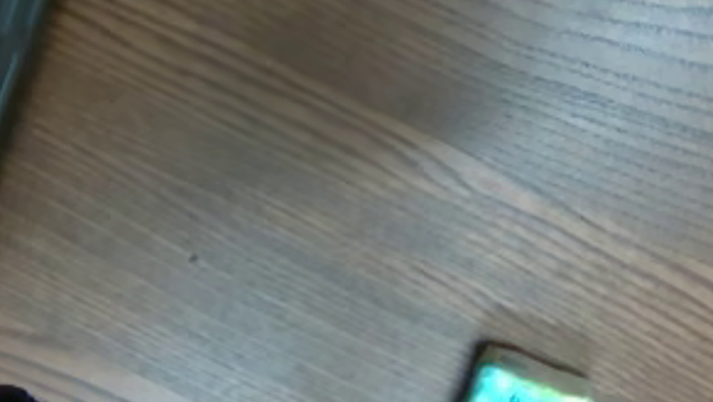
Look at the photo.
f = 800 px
Prompt: What is the depth value of the surface at (77, 202)?
Response: ~35.9 cm

Prompt: In this picture, how far from the camera is the surface at (241, 187)?
Response: ~34.9 cm

Prompt: How far is the surface at (545, 393) located from the surface at (241, 187)?
Response: ~15.6 cm

Prompt: What depth does the camera see the surface at (204, 307) at?
Response: ~36.7 cm

Prompt: How far away from the viewer does the surface at (417, 158) sit?
Response: ~33.9 cm

Prompt: I want to know how far the surface at (241, 307) is from the camera.
Response: ~36.6 cm

Prompt: how far is the surface at (77, 202) from the surface at (204, 307) in real life
Response: ~7.2 cm

